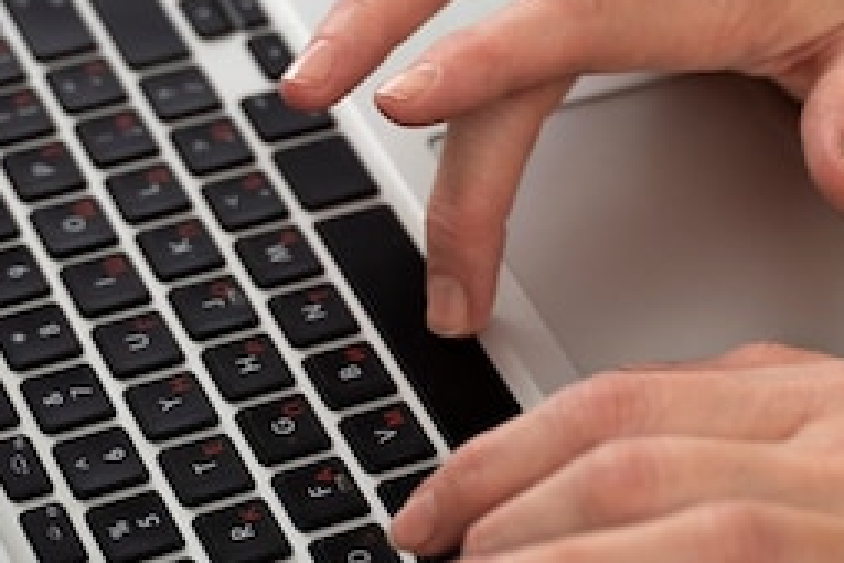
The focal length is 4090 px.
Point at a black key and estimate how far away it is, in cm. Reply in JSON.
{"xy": [405, 322], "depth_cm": 106.8}
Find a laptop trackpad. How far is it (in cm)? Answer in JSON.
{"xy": [700, 233], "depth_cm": 110.6}
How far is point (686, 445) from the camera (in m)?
0.966
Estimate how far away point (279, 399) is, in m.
1.042
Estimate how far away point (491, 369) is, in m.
1.059
